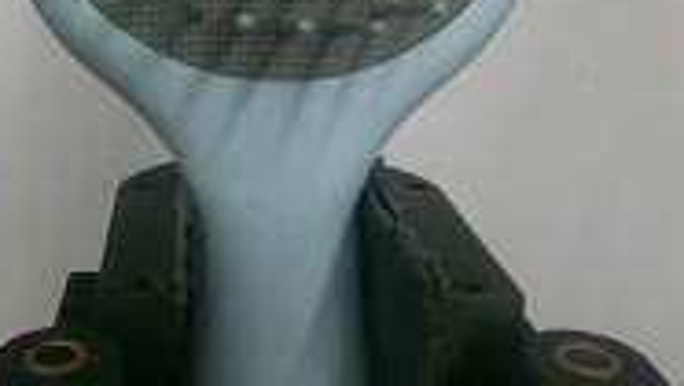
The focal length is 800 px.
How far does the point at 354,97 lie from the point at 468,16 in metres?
0.015

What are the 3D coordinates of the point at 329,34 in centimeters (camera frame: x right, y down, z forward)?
(-0.2, -1.8, 9.1)

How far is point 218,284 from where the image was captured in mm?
91

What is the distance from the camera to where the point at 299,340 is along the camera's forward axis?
9.1cm

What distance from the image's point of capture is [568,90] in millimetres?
283

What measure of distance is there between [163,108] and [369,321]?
3.4 cm

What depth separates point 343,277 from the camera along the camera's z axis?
94 millimetres

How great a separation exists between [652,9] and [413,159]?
0.093 metres

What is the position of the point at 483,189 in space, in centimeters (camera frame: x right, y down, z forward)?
(4.6, -0.1, 27.9)

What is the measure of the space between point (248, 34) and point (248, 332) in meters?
0.034

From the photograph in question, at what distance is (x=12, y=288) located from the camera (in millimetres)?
281

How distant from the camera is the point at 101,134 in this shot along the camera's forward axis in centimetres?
28.9

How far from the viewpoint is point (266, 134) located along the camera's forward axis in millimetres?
91

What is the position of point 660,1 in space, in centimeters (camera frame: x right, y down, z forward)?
(10.4, -6.4, 28.7)

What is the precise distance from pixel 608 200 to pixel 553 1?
70 millimetres

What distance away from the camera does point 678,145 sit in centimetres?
27.9

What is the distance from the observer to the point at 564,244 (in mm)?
275
